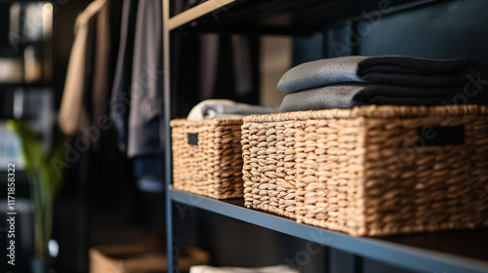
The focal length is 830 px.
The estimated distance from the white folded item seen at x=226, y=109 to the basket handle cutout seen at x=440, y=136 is two feet.
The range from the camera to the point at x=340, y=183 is five feet.
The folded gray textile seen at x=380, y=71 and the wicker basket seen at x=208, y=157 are two feet apart.
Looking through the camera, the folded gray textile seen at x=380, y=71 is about five feet away.
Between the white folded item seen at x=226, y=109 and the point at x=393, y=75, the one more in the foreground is the point at x=393, y=75.
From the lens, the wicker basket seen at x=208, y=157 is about six feet away.
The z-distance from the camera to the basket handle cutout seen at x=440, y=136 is five feet.
